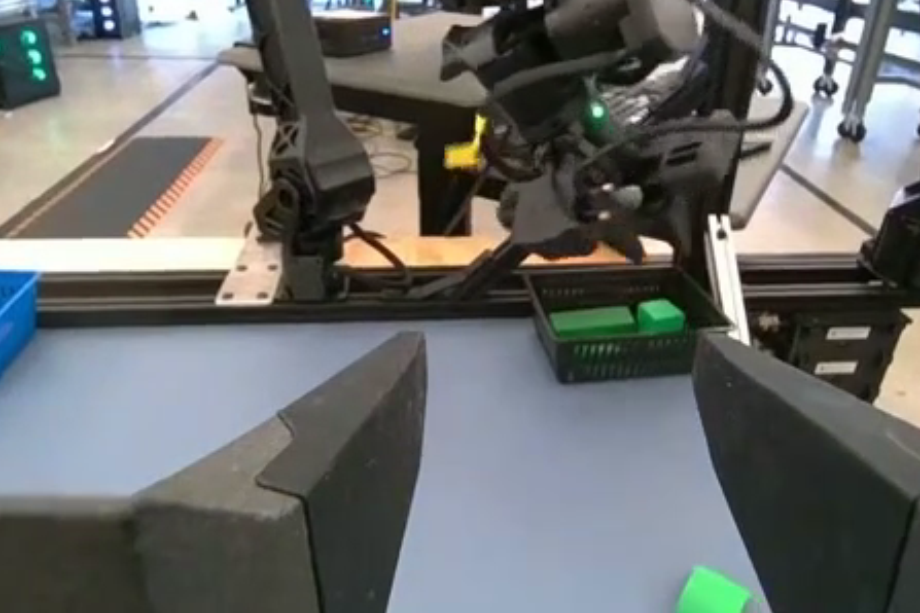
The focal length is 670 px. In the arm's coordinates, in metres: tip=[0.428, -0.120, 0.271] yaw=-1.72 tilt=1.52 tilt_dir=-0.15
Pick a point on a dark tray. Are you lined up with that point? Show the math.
Dark tray: pixel (608, 342)
Where the gripper would land if lowered straight down: below the image
Error right in the image ≈ 0.082 m
Error up in the image ≈ 0.367 m
Image right, in the arm's axes = (cos(yaw), sin(yaw)) = (cos(-1.72), sin(-1.72)) = (-0.149, -0.989)
Image up, in the arm's axes = (-sin(yaw), cos(yaw)) = (0.989, -0.149)
Move = error right × image right + error up × image up = 0.082 × (-0.149, -0.989) + 0.367 × (0.989, -0.149) = (0.351, -0.136) m
Target = tip + move = (0.428, -0.120) + (0.351, -0.136) = (0.779, -0.256) m
Distance to move = √(0.351² + (-0.136)²) = 0.376 m
Lined up (within 0.02 m)? 0.376 ≥ 0.02, so no
